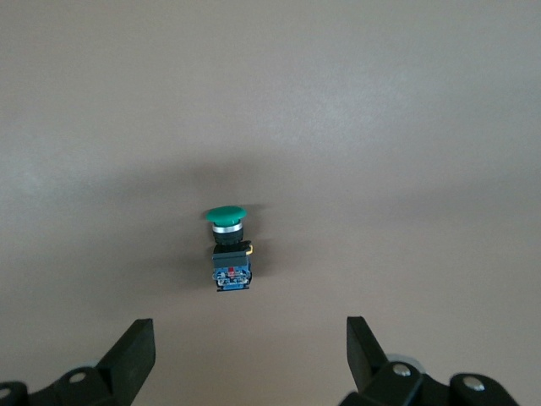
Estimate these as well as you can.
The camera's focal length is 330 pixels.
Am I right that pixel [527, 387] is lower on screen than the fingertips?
yes
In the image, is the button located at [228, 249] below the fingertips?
no
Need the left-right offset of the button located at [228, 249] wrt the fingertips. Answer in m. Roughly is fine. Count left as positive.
0.03
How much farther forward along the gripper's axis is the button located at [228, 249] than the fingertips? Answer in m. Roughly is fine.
0.15
